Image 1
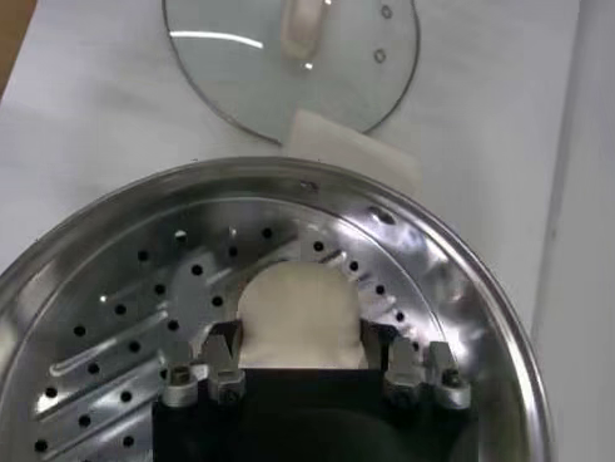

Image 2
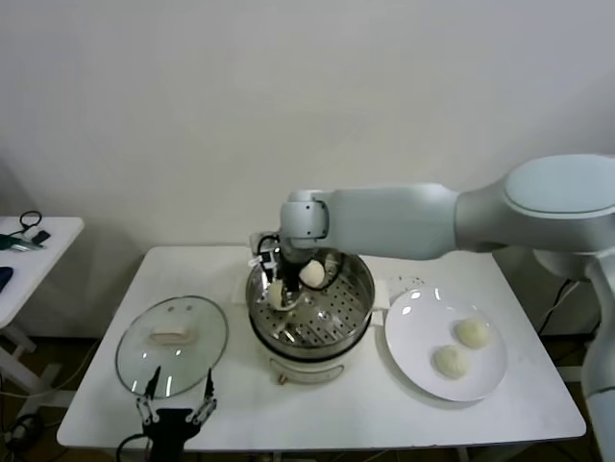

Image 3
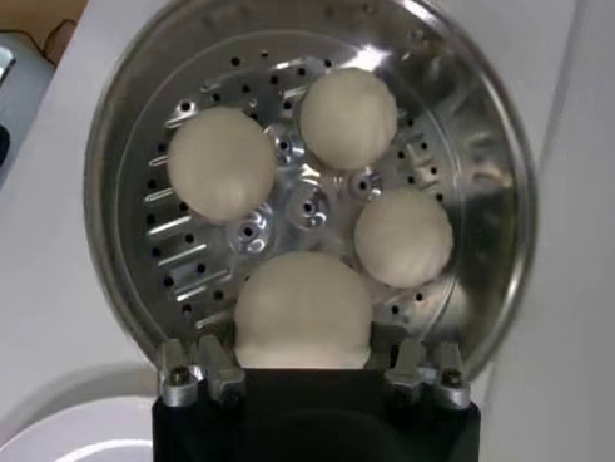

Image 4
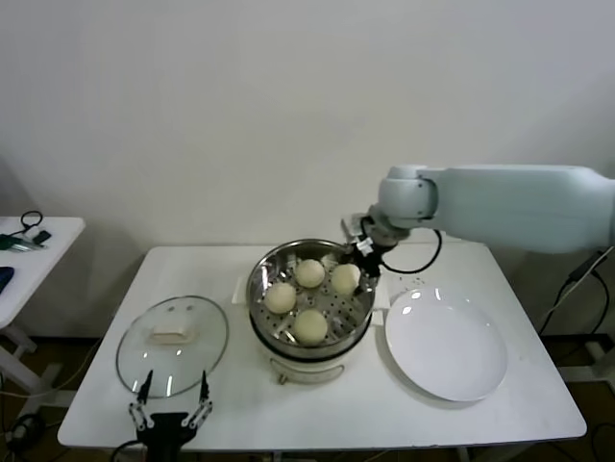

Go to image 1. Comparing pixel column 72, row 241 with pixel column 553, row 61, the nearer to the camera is pixel column 72, row 241.
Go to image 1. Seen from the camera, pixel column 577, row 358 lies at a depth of 46 centimeters.
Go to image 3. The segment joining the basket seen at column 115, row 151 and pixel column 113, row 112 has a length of 3 centimeters.
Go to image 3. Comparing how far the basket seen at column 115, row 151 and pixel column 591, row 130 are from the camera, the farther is pixel column 591, row 130.
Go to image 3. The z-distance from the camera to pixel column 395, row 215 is 30 centimeters.
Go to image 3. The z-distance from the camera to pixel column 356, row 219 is 32 centimeters.
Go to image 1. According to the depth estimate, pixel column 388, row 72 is 45 centimeters from the camera.
